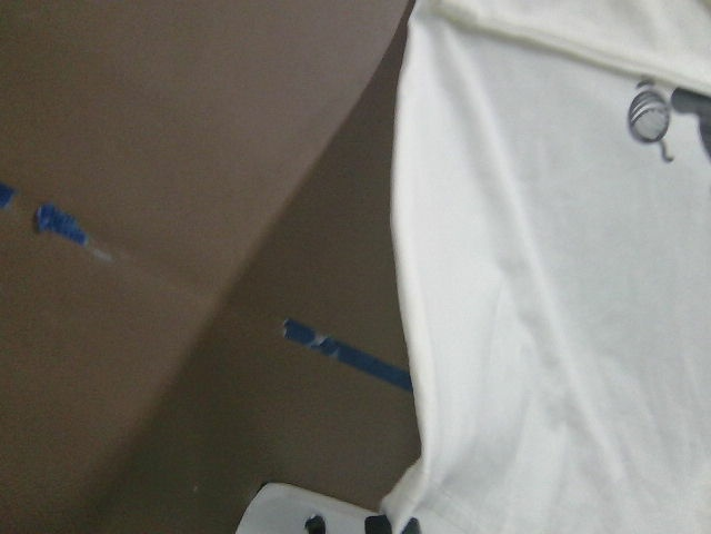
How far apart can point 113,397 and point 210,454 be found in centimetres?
5.8

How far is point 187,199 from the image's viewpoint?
25.2 centimetres

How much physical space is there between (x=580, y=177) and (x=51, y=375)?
30.4 cm

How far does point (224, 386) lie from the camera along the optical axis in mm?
273

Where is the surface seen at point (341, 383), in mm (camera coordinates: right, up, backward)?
(-8, -62, -284)

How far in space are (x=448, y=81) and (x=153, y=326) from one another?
0.641ft

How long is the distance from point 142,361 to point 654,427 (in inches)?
12.10

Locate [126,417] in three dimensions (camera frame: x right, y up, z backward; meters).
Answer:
(-0.118, -0.076, -0.266)

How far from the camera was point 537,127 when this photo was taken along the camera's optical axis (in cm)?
29.0

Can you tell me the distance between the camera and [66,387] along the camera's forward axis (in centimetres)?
25.7

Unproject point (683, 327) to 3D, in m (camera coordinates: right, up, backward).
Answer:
(0.207, -0.036, -0.325)

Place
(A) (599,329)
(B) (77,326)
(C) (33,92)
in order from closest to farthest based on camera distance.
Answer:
(C) (33,92) < (B) (77,326) < (A) (599,329)

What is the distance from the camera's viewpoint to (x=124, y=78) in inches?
9.31

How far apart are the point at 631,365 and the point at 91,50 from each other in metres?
0.341

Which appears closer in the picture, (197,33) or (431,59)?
(197,33)

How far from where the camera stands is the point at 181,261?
0.842 ft

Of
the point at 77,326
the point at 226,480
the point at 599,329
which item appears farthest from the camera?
the point at 599,329

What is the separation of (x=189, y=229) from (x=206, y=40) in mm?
89

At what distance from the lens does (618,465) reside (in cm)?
31.4

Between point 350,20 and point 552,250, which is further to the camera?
point 552,250

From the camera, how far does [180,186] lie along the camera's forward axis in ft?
0.820

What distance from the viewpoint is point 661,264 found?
0.318m
